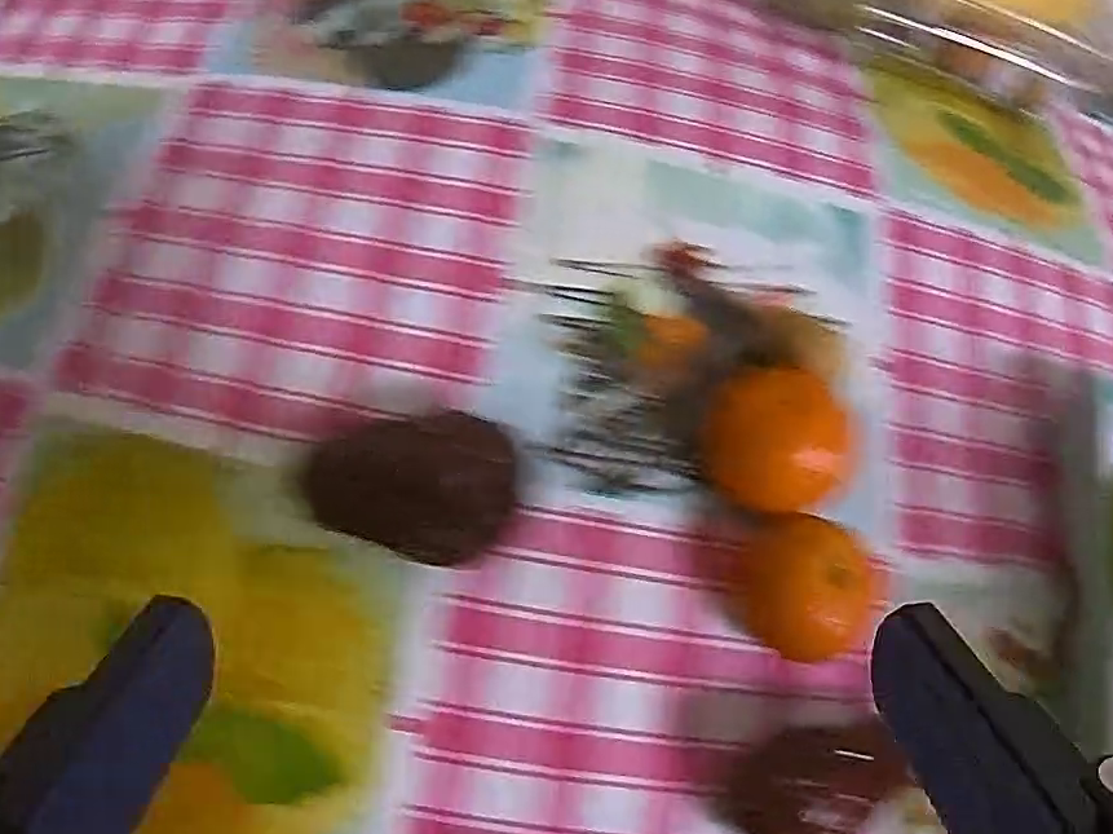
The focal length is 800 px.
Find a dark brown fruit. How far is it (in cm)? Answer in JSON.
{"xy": [425, 489], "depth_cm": 17.2}
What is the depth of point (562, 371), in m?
0.222
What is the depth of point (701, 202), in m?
0.253
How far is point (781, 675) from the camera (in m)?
0.189
